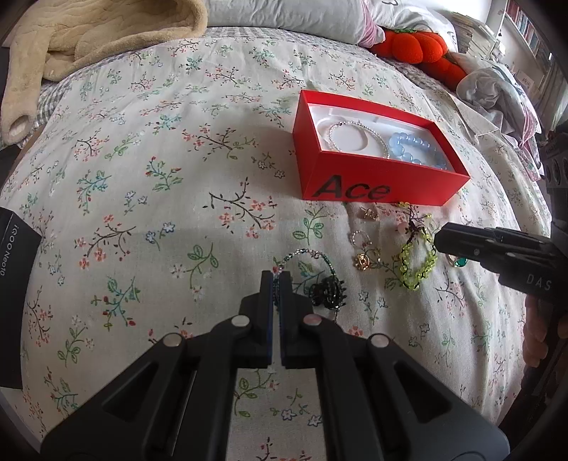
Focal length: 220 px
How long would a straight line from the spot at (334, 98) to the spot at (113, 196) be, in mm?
approx 229 millimetres

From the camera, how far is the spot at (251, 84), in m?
0.305 metres.

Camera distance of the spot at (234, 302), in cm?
The spot at (234, 302) sits about 13.5 centimetres away.

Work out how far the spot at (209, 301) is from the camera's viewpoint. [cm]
Maybe 13.2 centimetres.

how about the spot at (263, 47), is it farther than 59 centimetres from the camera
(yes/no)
No

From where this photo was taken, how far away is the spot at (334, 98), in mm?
185 millimetres from the camera.

